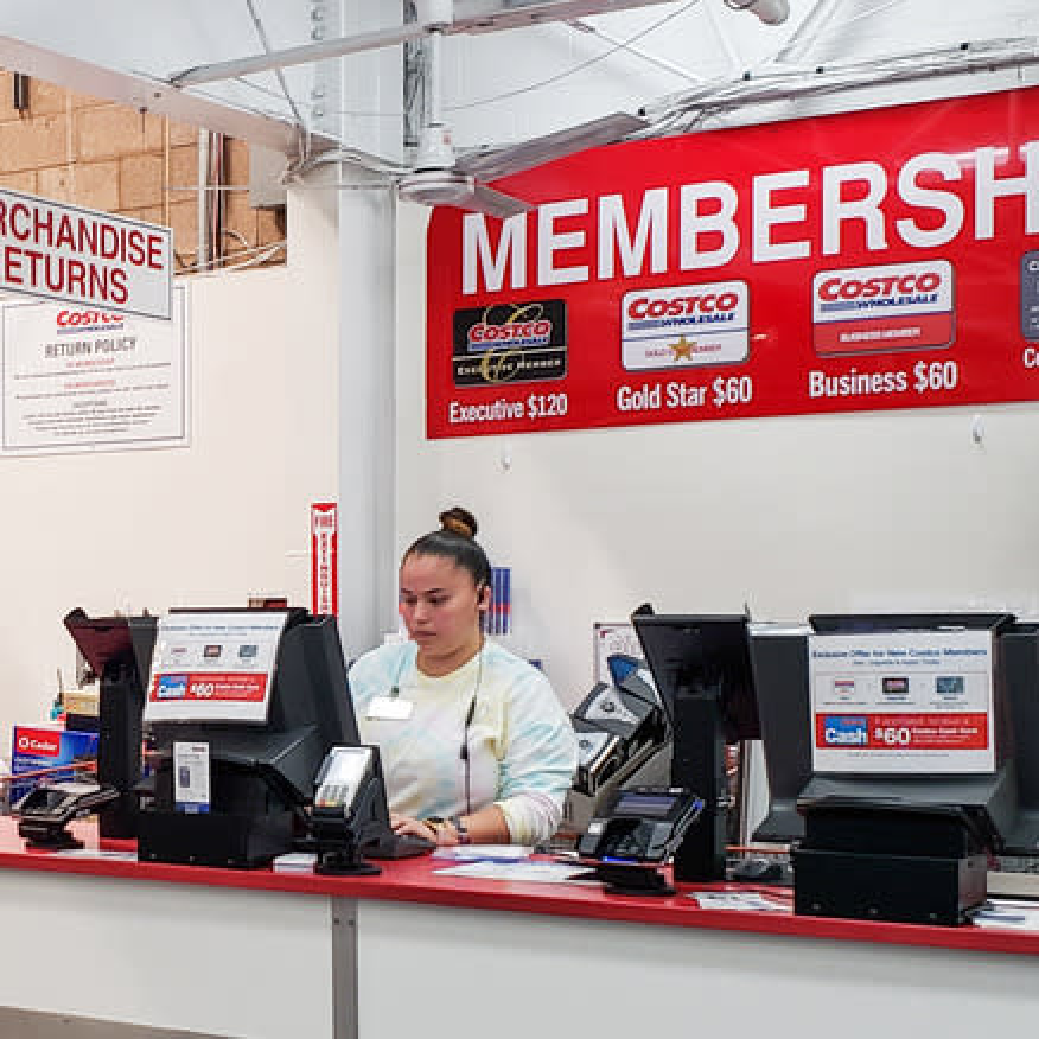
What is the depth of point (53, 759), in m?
6.645
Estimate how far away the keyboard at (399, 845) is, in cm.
349.5
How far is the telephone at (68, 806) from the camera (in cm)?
365.4
